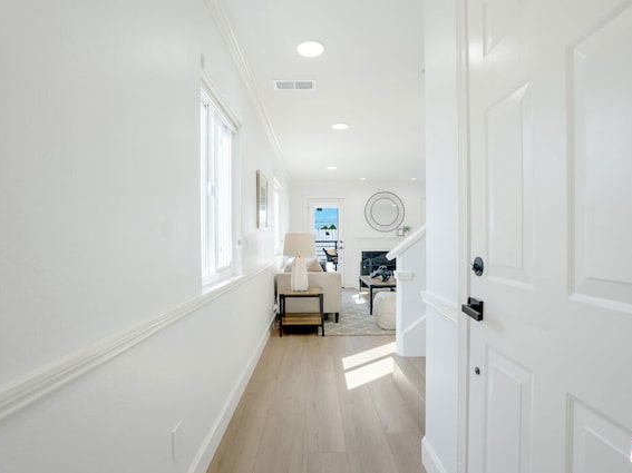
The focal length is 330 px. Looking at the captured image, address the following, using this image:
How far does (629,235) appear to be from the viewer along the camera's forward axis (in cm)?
61

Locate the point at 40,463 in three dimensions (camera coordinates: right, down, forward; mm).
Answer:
(-580, 480, 718)

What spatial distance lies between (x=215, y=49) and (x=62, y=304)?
174 cm

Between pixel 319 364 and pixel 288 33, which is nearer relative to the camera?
pixel 288 33

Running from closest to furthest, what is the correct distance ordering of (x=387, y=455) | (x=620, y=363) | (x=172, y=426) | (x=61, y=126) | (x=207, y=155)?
(x=620, y=363), (x=61, y=126), (x=172, y=426), (x=387, y=455), (x=207, y=155)

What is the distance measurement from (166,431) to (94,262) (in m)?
0.80

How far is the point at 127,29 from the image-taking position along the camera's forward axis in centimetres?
105

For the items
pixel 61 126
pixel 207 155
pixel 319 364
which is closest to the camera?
pixel 61 126

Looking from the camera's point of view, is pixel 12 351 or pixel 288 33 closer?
pixel 12 351

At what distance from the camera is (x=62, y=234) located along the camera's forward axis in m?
0.78

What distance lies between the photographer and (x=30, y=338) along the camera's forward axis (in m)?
0.70

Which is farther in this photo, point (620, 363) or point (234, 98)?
point (234, 98)

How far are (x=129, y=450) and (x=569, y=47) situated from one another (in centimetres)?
164

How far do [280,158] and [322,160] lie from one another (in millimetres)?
780

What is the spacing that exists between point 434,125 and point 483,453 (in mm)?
1370

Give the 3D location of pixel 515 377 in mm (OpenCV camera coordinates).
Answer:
(587, 415, 946)

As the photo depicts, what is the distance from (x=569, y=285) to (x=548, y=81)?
51cm

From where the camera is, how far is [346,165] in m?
6.15

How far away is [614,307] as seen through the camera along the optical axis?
0.63 metres

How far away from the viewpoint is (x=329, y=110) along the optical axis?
347cm

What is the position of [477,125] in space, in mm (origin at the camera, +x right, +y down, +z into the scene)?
(586, -404, 1170)

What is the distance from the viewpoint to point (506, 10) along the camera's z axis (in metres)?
1.00

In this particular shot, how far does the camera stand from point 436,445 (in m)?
1.55
